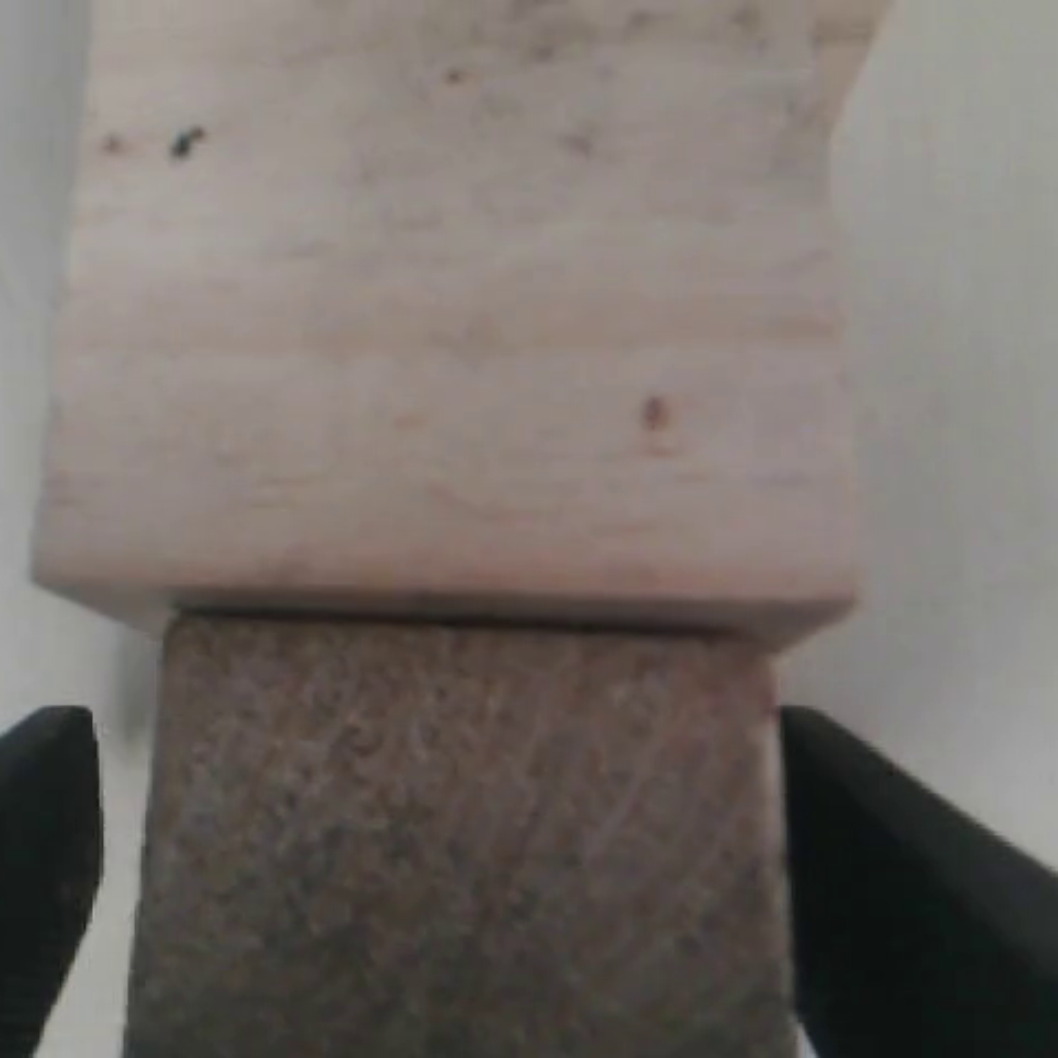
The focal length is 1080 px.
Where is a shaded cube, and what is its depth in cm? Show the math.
Pixel: (450, 860)
Endpoints: (146, 836), (783, 836)
Size in pixels = 783 - 146 = 637 px
Real size: about 4.2 cm
Distance = focal length * real size / size in pixels = 1080 * 4.2 / 637 = 7.1 cm
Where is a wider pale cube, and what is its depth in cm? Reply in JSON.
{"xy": [450, 331], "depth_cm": 7.4}
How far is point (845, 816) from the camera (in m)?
0.100
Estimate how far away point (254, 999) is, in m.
0.070
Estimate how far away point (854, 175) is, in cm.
13.4
